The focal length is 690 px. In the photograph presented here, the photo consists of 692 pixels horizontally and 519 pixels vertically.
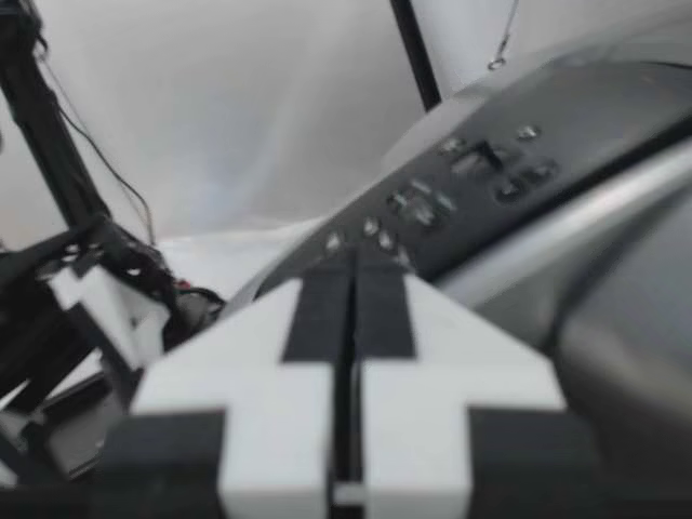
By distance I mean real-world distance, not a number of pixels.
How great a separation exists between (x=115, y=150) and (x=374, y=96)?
0.382 meters

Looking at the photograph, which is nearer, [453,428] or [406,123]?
[453,428]

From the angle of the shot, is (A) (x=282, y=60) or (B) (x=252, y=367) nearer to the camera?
(B) (x=252, y=367)

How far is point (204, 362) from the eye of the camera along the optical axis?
0.074 m

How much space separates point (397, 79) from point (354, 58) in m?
0.057

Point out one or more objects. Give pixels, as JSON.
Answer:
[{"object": "buttons", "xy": [508, 189]}]

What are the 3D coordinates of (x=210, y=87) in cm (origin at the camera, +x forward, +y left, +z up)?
(87.5, 16.9, 23.2)

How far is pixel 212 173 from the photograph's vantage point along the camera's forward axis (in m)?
0.952

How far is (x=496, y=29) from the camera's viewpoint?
630 millimetres

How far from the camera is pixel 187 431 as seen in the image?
6.3 cm

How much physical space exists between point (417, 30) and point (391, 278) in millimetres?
702

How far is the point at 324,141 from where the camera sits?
0.884 meters

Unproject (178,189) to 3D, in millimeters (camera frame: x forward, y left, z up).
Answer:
(980, 233, 114)

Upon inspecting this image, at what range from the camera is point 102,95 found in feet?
2.981

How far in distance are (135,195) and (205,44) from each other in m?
0.266

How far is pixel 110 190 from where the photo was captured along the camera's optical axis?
3.288 feet

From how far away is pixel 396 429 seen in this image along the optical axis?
2.51 inches

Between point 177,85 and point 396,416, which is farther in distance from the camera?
point 177,85
